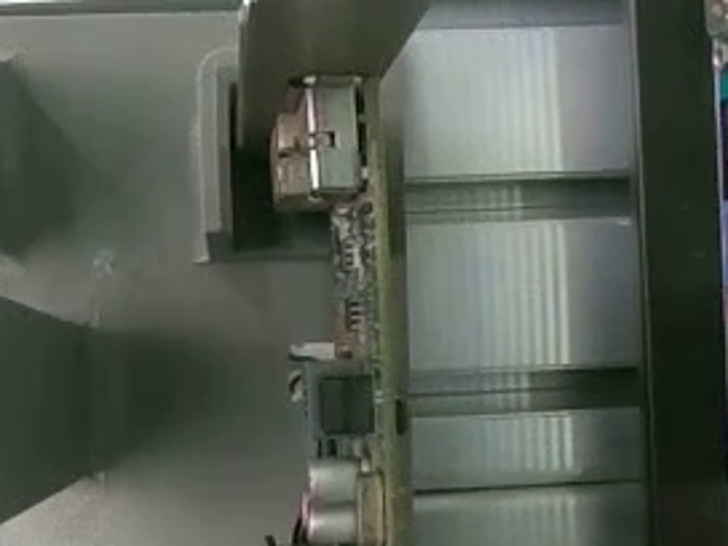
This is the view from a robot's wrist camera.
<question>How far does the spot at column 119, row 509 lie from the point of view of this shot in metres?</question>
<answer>about 0.205 meters</answer>
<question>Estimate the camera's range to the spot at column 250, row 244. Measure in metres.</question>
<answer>about 0.204 meters</answer>
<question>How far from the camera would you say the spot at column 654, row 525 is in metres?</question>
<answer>about 0.205 meters</answer>
